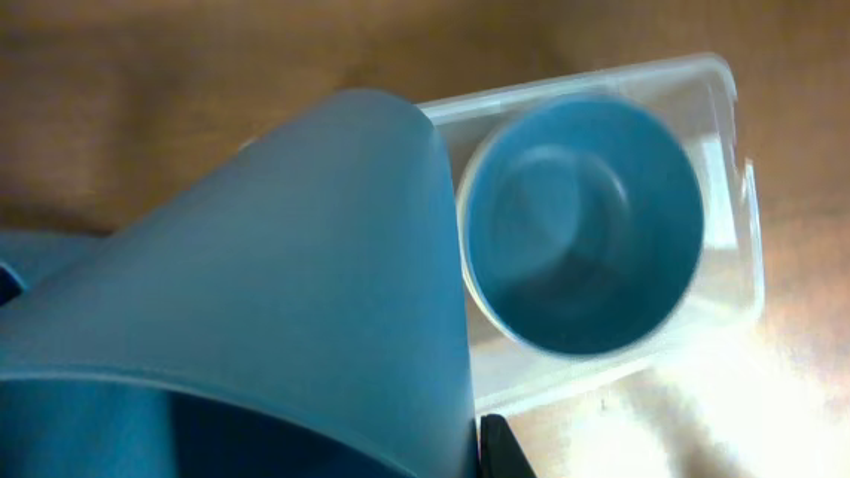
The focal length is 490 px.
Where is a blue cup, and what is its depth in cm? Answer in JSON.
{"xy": [584, 215], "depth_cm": 37.7}
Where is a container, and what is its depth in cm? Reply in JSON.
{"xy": [682, 87], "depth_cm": 33.2}
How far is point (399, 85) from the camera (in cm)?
35.8
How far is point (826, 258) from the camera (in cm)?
48.1
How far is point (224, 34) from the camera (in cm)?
32.5
